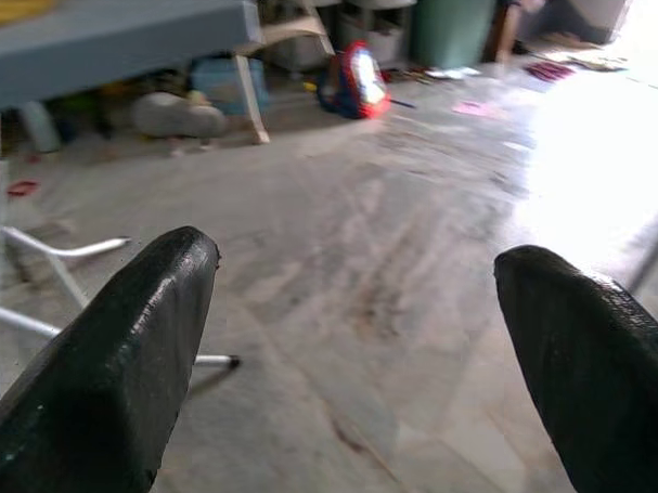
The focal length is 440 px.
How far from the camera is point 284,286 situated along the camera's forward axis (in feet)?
3.67

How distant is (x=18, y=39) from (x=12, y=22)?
0.06 metres

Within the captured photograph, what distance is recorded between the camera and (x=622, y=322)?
0.219 feet

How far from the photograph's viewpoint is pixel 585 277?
0.08m

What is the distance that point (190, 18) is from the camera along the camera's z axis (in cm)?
42.2

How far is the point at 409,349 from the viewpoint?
0.98 metres

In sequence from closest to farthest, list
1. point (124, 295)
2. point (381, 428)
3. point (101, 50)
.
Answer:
point (124, 295) < point (101, 50) < point (381, 428)

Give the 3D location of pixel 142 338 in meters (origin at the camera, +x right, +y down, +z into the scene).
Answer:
(-0.027, 0.014, 0.065)

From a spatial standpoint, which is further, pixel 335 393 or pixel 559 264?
pixel 335 393

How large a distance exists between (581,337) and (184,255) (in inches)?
2.80

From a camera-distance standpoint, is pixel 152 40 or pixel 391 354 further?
pixel 391 354

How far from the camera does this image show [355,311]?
1.06 meters

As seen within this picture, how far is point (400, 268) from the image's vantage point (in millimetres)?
1170

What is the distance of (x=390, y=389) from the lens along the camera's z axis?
35.72 inches

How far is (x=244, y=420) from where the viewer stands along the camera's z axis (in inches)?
34.28

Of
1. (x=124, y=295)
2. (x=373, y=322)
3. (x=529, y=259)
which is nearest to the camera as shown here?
(x=124, y=295)

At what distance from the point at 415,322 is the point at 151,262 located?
1.00 meters

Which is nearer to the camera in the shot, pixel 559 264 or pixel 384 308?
pixel 559 264

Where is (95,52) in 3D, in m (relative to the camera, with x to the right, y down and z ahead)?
(-0.202, -0.168, 0.379)

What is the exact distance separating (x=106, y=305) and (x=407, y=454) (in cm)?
86.1

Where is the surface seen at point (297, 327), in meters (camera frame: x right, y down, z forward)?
(-0.072, 0.188, 1.022)

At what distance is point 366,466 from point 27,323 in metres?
0.61

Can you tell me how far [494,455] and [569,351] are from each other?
87.0 centimetres
